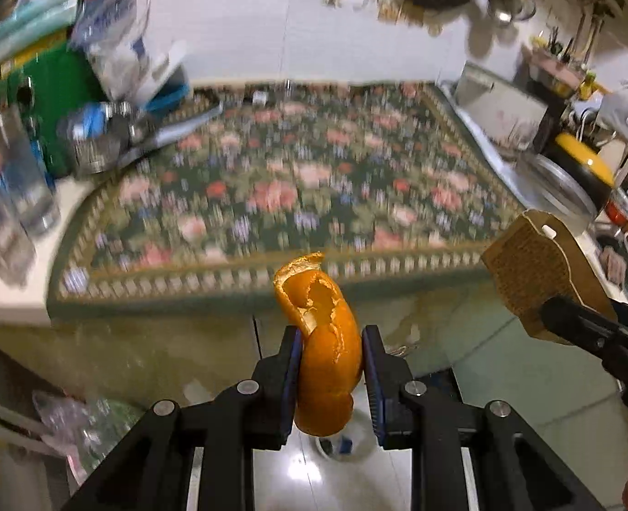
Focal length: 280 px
the orange peel near 325,348 depth (from camera): 9.7 cm
distance camera to the point at 225,457: 4.8 cm
the point at 557,313/the floral mat near 286,188 closer to camera: The point at 557,313
far object the point at 290,492 vs the point at 212,202: The point at 290,492
